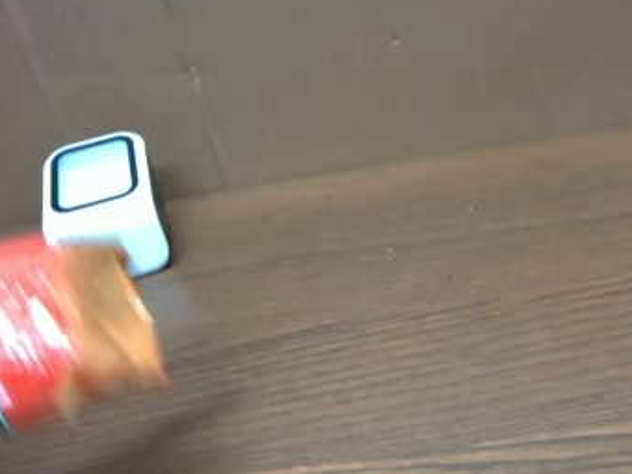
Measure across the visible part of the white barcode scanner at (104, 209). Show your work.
True size ≈ 9.3 cm
Opposite edges: (42, 223), (159, 197)
Size in the image = √((159 − 42)² + (223 − 197)²) = 120 px
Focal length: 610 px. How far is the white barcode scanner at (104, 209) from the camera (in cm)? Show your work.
Distance from the camera = focal length × true size / size in the image = 610 × 9.3 / 120 = 47.3 cm
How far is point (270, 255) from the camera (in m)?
0.511
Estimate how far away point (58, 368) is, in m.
0.225
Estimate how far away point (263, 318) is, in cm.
43.5
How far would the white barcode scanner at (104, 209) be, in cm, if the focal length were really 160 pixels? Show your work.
Distance from the camera = focal length × true size / size in the image = 160 × 9.3 / 120 = 12.4 cm
